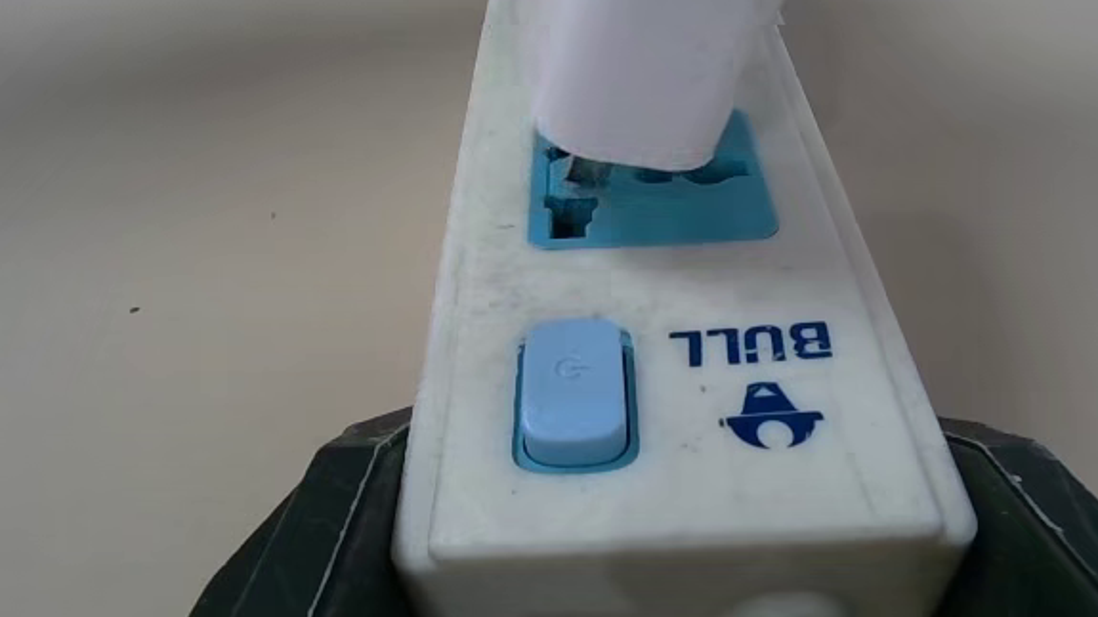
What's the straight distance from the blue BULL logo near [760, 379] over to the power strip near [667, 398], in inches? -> Around 0.4 in, point to point.
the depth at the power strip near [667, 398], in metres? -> Approximately 0.078 m.
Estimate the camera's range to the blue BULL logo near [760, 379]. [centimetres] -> 7.9 cm.
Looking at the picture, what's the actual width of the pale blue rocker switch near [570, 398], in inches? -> Around 0.5 in across.
